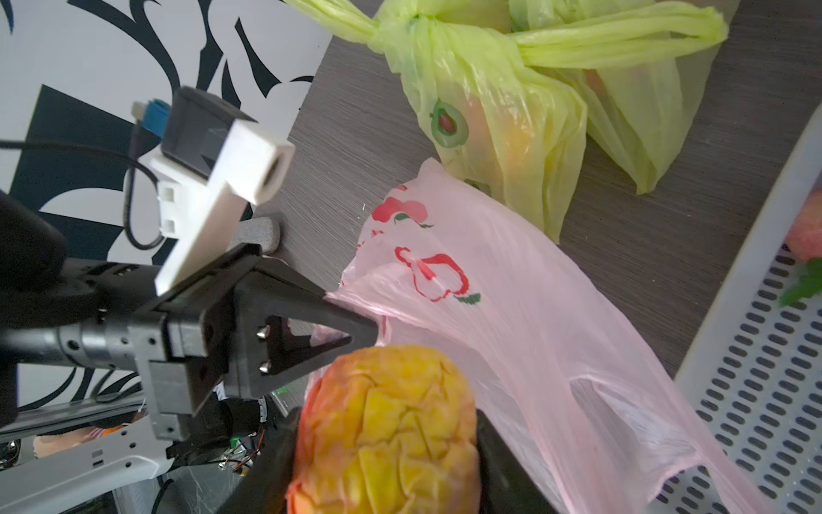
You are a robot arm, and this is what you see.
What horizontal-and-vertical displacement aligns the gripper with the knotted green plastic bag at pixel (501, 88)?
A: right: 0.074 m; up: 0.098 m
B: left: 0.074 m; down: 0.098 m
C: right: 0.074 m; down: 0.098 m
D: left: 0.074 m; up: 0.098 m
A
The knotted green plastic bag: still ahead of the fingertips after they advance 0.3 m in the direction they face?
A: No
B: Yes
A
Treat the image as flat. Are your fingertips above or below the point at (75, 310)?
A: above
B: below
B
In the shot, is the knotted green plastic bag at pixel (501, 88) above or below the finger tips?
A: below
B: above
B
